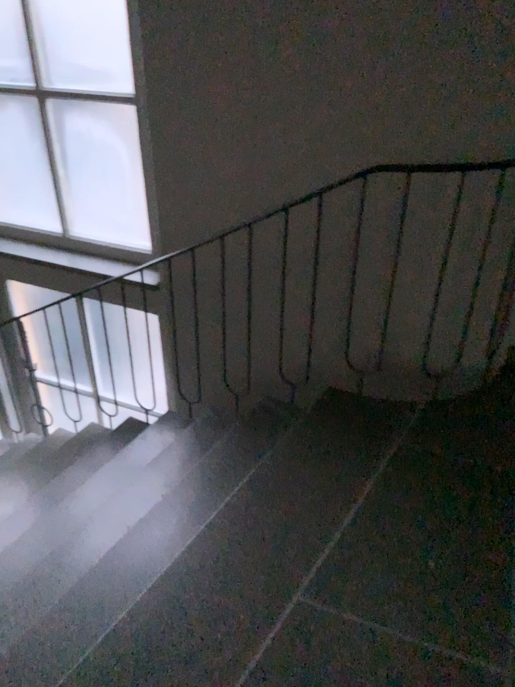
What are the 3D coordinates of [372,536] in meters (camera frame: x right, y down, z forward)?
(0.35, 0.60, 1.72)

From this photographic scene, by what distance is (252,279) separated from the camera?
282 centimetres

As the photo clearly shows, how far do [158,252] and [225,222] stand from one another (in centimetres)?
54

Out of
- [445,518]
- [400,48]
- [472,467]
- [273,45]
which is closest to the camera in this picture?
[445,518]

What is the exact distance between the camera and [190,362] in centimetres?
315

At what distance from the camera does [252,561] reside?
5.40 feet

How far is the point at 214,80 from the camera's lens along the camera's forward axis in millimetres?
2439

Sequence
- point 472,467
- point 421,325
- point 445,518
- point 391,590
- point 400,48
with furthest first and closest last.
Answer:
point 421,325 > point 400,48 > point 472,467 > point 445,518 > point 391,590

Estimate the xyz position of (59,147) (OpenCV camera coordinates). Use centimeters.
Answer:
(-111, -106, 323)

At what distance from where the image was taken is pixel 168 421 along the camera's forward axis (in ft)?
9.77

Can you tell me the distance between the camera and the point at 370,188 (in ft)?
7.66

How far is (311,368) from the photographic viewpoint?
9.53 ft

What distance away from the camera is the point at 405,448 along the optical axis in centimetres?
205

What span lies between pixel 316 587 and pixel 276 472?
0.45 metres

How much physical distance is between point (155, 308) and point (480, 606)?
2.30m

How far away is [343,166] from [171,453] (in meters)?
1.42

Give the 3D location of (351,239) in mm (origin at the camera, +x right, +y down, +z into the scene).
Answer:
(405, -414, 2447)

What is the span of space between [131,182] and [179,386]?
1.15 metres

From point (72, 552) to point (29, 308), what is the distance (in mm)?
2188

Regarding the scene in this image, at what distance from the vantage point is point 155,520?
6.55ft

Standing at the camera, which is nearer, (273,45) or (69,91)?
(273,45)

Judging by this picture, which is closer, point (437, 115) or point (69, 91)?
point (437, 115)

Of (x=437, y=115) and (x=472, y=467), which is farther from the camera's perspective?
(x=437, y=115)
